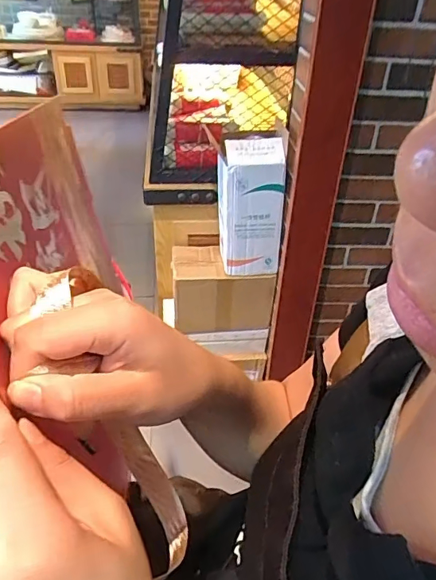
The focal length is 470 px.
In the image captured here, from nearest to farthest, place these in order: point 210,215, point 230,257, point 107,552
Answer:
point 107,552 → point 230,257 → point 210,215

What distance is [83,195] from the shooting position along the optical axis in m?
0.52

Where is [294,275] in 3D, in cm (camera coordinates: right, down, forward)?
(19.7, -3.8, 119.5)

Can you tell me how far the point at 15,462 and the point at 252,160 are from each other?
2.954ft

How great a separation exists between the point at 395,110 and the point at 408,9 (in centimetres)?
18.5

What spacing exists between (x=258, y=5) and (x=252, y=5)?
0.01 metres

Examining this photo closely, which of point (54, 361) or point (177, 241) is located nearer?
point (54, 361)

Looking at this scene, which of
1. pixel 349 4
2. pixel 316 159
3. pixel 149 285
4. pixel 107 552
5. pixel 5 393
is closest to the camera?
pixel 107 552

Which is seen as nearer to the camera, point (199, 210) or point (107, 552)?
point (107, 552)

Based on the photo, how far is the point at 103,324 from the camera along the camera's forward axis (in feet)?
0.74

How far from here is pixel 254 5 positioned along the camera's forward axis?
3.403 feet

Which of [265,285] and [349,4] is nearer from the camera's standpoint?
[349,4]

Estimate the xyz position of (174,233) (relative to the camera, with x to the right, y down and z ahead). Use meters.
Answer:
(-0.116, -0.150, 1.247)

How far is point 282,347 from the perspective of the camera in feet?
4.28

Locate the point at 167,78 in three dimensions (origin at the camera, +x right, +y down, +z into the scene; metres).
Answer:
(-0.114, -0.478, 1.049)

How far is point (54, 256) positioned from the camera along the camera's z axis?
0.38 meters

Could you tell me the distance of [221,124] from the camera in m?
1.14

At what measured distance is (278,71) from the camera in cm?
105.3

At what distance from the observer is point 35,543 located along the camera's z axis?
17.4 cm

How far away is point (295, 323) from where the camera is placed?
128.1 centimetres

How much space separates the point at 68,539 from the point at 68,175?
1.240 feet

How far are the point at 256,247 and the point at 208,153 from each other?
0.883ft

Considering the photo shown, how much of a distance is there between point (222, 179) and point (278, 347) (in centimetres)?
50.3
